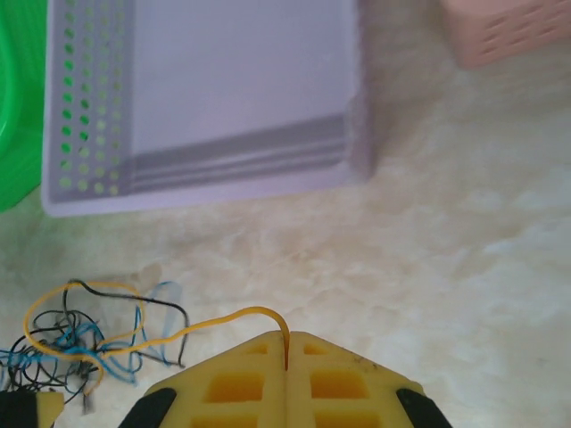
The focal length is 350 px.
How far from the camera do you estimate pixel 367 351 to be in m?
0.242

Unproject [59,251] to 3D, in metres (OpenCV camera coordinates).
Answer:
(-0.253, 0.037, 0.388)

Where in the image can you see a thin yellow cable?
(224, 319)

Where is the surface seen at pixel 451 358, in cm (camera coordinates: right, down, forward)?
(10.5, 8.9, 22.0)

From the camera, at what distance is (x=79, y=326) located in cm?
36.4

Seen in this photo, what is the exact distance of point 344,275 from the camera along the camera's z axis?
0.830 ft

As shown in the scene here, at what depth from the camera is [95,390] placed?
347 millimetres

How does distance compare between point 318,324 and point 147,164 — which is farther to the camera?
point 147,164

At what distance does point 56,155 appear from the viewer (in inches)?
11.11

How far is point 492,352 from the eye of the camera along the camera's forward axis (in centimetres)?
21.1

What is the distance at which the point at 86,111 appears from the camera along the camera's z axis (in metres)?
0.309

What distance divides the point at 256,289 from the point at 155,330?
114 mm

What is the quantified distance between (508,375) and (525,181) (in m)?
0.117

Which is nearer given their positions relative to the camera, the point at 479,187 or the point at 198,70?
the point at 479,187

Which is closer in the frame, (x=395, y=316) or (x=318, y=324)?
(x=395, y=316)

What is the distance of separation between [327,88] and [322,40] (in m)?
0.040

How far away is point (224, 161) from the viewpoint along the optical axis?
303 mm

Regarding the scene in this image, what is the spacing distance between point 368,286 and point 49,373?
1.186ft
